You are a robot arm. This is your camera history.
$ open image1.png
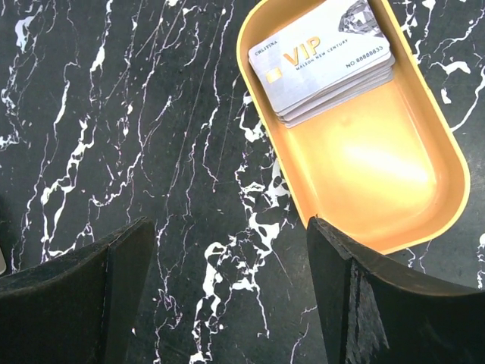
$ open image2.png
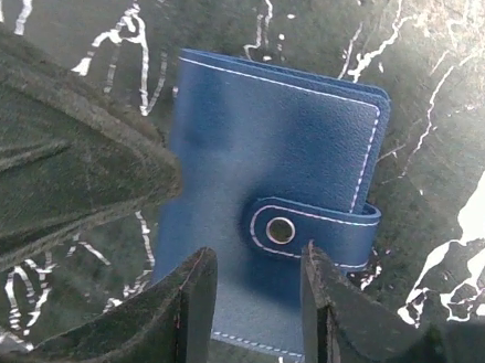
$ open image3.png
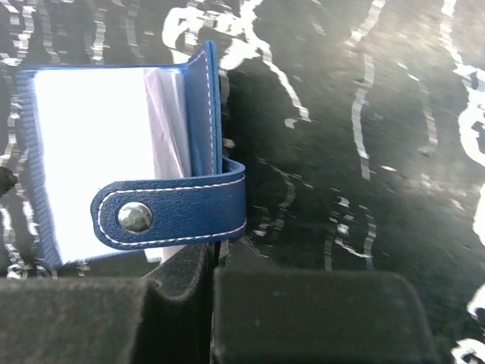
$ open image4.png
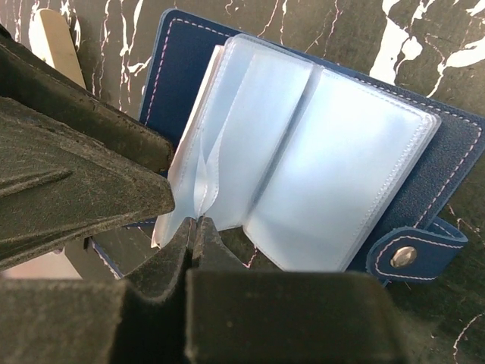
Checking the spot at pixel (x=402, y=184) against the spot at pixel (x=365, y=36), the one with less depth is the spot at pixel (x=402, y=184).
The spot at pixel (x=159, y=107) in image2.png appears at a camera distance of 196 mm.
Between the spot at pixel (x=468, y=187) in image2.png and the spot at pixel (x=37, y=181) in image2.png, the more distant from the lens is the spot at pixel (x=468, y=187) in image2.png.
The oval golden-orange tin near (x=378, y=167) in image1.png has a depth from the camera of 236 mm.
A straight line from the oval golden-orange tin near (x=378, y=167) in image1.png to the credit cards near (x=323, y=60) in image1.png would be 85 mm long.
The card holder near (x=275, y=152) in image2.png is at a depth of 163 mm.
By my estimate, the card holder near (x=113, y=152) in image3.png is 121 mm from the camera.
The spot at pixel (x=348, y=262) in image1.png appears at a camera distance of 91 mm.
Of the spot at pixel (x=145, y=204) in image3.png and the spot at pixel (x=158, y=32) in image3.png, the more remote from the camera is the spot at pixel (x=158, y=32) in image3.png.
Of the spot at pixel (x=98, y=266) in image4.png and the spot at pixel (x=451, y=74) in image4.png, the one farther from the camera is the spot at pixel (x=98, y=266) in image4.png.
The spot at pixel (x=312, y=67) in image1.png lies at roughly 229 mm from the camera.
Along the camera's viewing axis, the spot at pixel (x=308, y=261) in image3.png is 175 mm out.
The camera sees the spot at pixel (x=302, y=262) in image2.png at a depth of 162 mm.
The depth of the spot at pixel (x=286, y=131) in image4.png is 145 mm.
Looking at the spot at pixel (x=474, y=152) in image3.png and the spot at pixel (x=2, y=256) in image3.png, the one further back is the spot at pixel (x=2, y=256) in image3.png.
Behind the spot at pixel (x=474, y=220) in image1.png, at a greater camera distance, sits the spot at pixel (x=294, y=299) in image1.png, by 45 mm.
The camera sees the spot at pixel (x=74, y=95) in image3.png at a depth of 117 mm.
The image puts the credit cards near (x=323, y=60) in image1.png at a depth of 227 mm.
